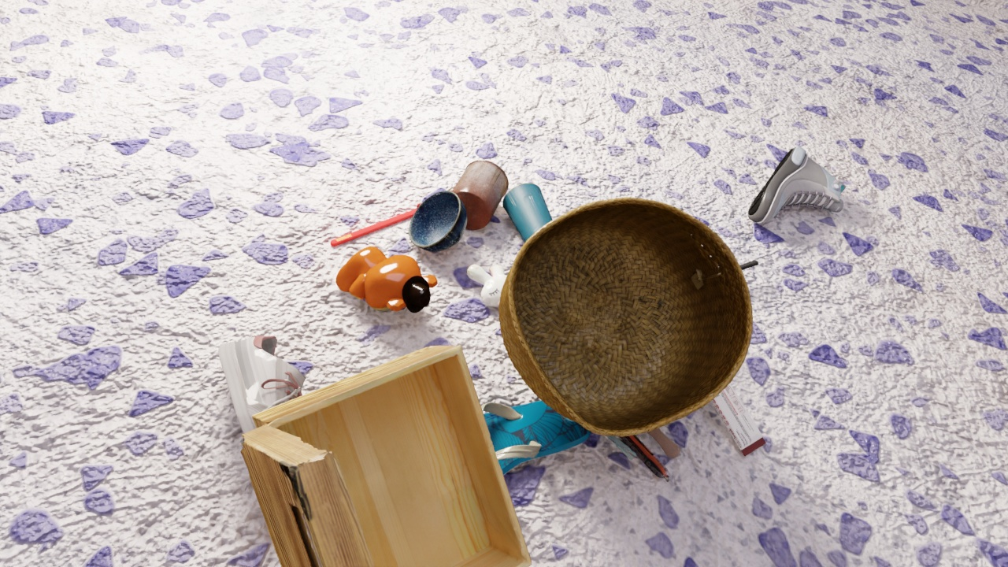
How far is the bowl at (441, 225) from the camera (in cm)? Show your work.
Edge pixels: (438, 191), (438, 251)
Actual span across the line of sight ≈ 10.6 cm
Span in the image = 251 − 191 = 60 px
Focal length ≈ 720 px
Distance from the camera = focal length × actual span / span in the image = 720 × 10.6 / 60 = 127.2 cm
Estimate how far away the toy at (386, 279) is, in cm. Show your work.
Edge pixels: (341, 266), (429, 302)
Actual span across the line of sight ≈ 15.1 cm
Span in the image = √((429 − 341)² + (302 − 266)²) = 95 px
Distance from the camera = focal length × actual span / span in the image = 720 × 15.1 / 95 = 114.4 cm
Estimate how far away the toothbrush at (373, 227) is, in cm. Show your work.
Edge pixels: (330, 244), (415, 212)
Actual span across the line of sight ≈ 16.4 cm
Span in the image = √((415 − 330)² + (244 − 212)²) = 91 px
Distance from the camera = focal length × actual span / span in the image = 720 × 16.4 / 91 = 129.8 cm
